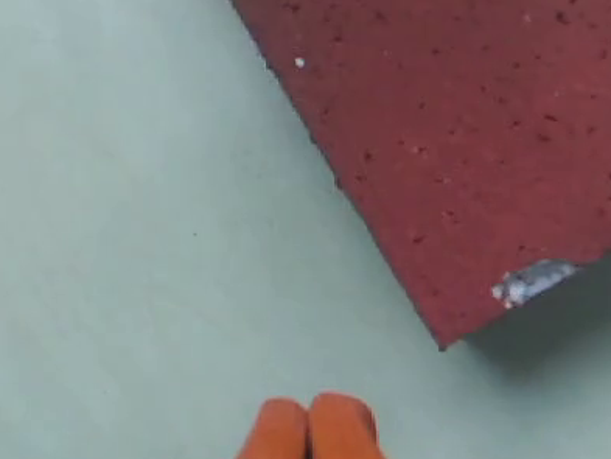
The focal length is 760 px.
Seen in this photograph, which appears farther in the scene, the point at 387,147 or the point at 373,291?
the point at 373,291

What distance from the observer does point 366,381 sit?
217 mm

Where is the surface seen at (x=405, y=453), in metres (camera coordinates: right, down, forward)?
(0.028, 0.063, 0.214)

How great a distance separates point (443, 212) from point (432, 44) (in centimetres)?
3.6

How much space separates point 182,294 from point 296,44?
90mm

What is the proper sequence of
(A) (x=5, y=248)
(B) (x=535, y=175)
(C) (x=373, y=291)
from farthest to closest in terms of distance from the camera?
(A) (x=5, y=248), (C) (x=373, y=291), (B) (x=535, y=175)

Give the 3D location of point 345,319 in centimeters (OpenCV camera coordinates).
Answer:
(1.2, 2.6, 21.9)

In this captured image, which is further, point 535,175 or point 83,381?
point 83,381

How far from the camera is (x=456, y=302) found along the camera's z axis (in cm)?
16.3

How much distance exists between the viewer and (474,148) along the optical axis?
6.42 inches

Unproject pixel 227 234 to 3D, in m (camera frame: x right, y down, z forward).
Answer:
(-0.023, 0.001, 0.227)

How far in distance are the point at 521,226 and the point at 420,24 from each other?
4.9 cm

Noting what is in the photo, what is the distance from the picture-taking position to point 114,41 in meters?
0.233

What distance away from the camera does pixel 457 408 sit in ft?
0.691

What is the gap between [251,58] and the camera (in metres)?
0.224

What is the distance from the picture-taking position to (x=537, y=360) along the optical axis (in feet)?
0.677

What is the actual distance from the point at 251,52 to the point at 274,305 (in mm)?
74

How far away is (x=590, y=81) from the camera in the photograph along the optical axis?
6.22 inches

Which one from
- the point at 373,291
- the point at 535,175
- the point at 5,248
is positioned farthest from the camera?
the point at 5,248

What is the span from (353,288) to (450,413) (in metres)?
0.044

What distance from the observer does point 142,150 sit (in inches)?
9.10

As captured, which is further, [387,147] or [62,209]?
[62,209]

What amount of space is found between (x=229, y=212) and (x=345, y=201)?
35 millimetres
